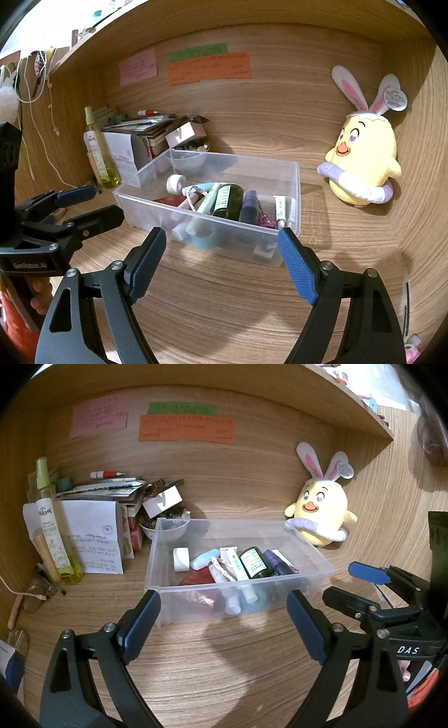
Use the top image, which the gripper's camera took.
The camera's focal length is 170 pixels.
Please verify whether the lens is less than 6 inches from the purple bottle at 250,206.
nope
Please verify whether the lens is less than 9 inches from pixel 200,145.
nope
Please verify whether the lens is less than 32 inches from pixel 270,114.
yep
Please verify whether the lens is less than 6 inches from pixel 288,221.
nope
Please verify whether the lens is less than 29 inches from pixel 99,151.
yep
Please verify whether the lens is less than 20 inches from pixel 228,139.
yep
